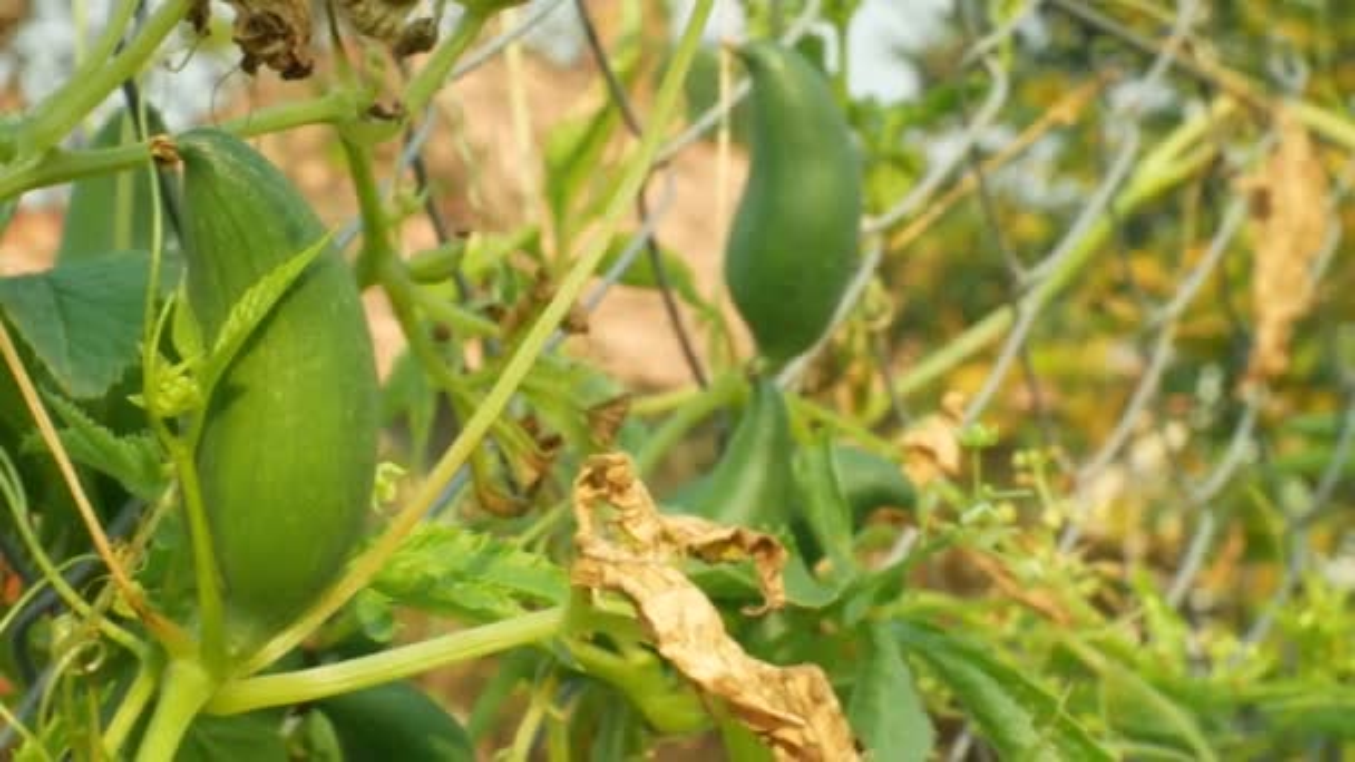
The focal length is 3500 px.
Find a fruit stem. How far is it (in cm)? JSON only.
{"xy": [384, 665], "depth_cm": 80.5}
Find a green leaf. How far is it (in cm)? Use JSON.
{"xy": [469, 575], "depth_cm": 84.2}
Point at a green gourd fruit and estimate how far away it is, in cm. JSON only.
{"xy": [275, 388], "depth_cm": 78.9}
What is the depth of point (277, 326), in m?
0.790
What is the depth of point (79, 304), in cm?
86.1
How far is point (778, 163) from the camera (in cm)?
106.2
